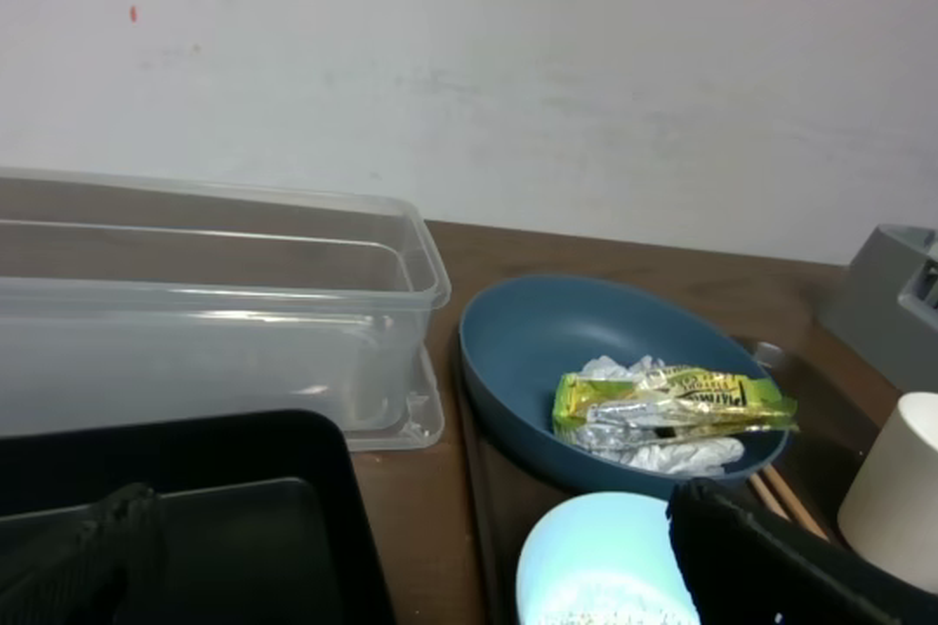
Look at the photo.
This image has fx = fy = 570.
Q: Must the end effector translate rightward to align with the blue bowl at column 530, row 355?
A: Yes
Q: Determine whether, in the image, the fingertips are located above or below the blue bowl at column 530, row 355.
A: Below
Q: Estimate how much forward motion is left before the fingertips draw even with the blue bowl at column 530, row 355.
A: Approximately 285 mm
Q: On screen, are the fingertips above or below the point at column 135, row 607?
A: Above
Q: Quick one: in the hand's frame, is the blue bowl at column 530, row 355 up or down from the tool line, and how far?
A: 135 mm down
